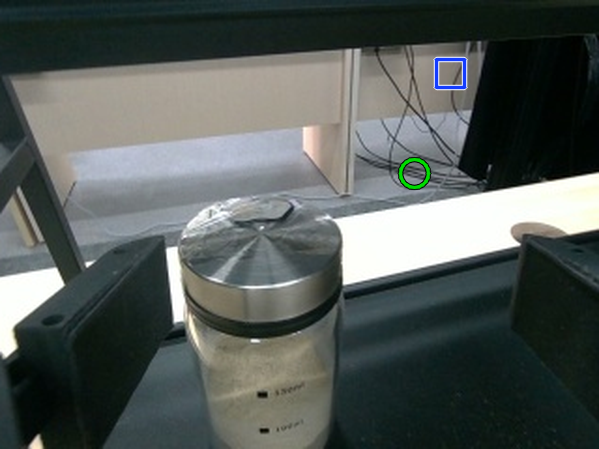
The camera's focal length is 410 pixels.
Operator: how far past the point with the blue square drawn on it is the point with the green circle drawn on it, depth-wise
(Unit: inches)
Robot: 11.4 in
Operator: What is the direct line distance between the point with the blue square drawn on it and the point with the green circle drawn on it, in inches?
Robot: 18.5 in
